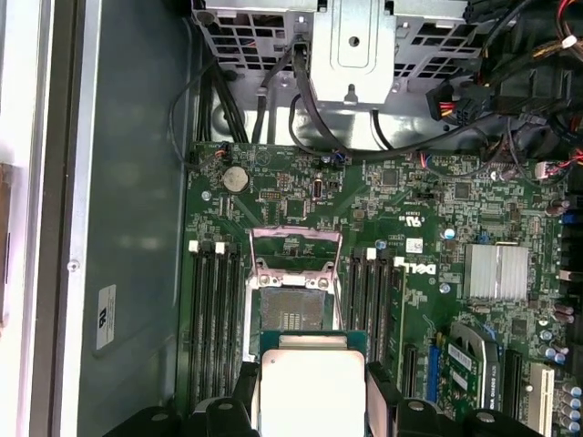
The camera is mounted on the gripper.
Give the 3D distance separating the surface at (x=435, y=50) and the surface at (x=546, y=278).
197 millimetres.
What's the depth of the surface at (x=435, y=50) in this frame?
246 millimetres.
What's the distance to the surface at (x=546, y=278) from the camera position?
284 millimetres.
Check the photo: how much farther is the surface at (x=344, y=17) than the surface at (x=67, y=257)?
66 millimetres.
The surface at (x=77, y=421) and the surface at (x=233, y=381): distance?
156 millimetres.
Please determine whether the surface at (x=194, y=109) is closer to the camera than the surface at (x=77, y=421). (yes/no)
No.
